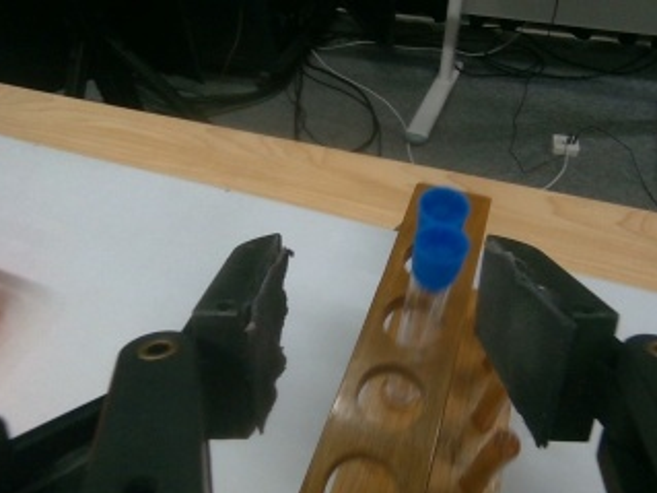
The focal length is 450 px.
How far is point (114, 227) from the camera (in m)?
0.32
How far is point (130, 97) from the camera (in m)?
1.46
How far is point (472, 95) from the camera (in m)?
1.54
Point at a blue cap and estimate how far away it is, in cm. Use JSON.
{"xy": [439, 242], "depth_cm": 13.5}
